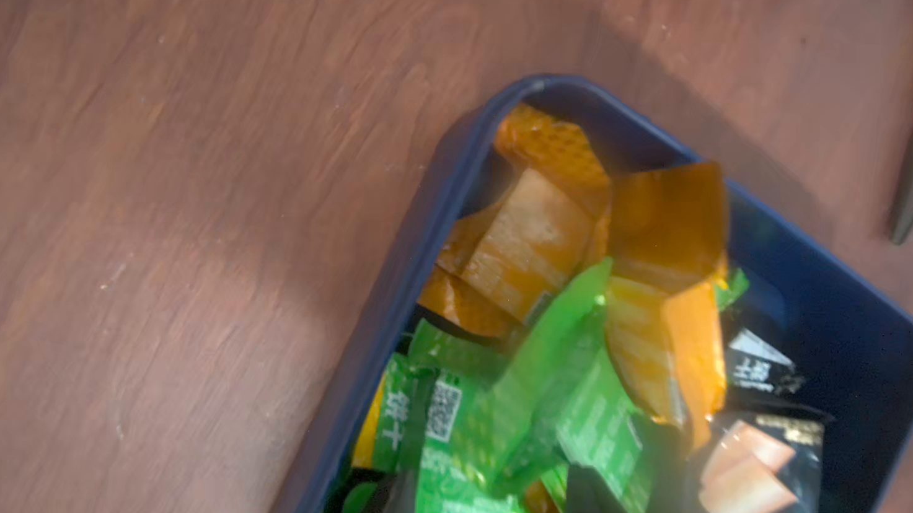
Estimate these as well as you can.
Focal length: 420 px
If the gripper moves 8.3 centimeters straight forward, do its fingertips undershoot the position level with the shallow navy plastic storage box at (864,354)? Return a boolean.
false
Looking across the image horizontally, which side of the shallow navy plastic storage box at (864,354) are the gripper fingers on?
left
